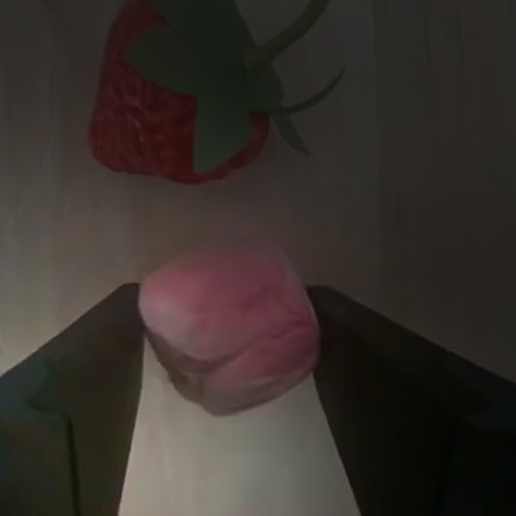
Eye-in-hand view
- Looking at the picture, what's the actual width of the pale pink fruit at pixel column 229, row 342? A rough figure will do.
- 30 millimetres
